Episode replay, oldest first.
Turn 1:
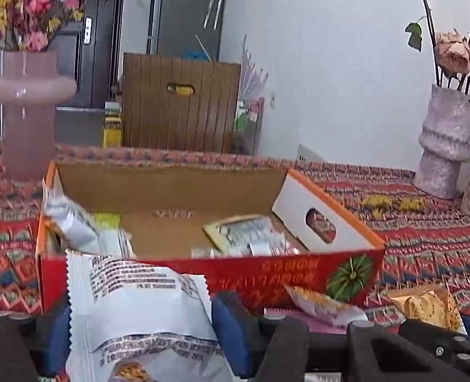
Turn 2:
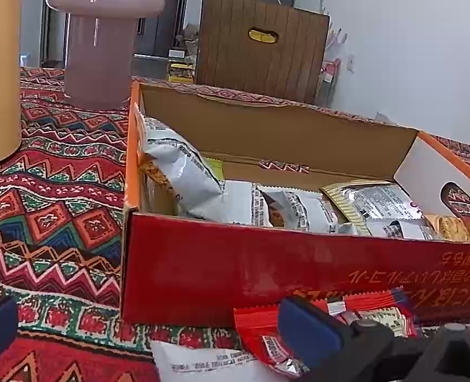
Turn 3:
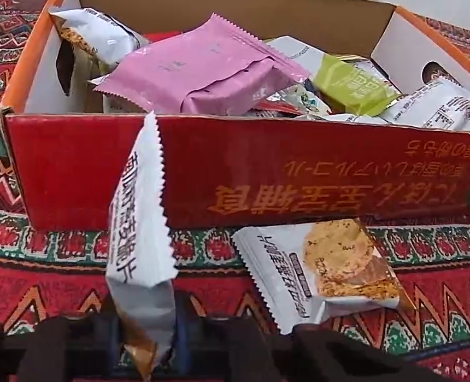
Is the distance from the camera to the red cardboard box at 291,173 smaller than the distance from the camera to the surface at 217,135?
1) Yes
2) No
2) No
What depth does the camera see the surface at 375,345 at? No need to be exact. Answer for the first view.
0.1 metres.
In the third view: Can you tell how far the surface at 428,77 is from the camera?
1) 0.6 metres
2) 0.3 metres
2) 0.3 metres
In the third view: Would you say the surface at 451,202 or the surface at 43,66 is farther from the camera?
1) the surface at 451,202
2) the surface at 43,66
1) the surface at 451,202
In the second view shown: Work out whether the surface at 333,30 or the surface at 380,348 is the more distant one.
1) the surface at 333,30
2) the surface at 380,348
1) the surface at 333,30
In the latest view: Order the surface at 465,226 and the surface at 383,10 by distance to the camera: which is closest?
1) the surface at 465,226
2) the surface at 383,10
1) the surface at 465,226
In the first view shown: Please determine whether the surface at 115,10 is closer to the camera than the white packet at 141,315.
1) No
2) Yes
1) No
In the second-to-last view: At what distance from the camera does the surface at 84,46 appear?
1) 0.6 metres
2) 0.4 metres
2) 0.4 metres
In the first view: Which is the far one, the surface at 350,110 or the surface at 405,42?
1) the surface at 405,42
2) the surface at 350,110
2) the surface at 350,110
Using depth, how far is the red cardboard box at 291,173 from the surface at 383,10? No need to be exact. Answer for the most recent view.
0.3 metres.
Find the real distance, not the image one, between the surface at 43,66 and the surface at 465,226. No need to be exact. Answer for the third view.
0.3 metres.
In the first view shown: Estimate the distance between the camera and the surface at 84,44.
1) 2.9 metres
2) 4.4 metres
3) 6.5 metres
2) 4.4 metres
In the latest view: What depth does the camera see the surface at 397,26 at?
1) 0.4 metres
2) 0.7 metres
1) 0.4 metres
